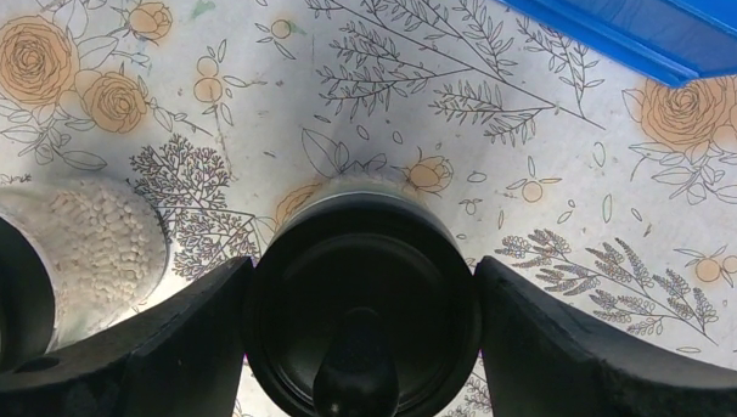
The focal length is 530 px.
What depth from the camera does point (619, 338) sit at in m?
0.09

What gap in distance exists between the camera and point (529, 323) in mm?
98

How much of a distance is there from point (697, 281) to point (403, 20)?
17.9cm

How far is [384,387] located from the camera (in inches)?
3.74

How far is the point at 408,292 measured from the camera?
13.0cm

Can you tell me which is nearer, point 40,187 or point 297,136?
point 40,187

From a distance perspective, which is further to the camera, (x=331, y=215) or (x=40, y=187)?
(x=40, y=187)

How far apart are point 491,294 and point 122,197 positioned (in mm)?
168

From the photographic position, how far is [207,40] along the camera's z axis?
0.751 ft

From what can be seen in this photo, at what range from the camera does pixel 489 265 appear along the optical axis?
13.4 centimetres

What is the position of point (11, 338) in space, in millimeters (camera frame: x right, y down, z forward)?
(-96, 35, 140)

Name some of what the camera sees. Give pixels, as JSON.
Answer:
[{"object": "black-capped clear jar", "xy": [361, 326]}]

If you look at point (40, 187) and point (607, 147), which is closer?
point (40, 187)

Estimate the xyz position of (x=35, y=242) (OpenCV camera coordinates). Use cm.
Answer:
(-10.0, 1.0, 15.7)

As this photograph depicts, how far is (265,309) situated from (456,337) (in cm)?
4.8

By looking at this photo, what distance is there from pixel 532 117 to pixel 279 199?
11.8 cm

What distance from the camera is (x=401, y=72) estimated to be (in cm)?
23.0

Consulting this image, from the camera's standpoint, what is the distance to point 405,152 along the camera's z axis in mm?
234
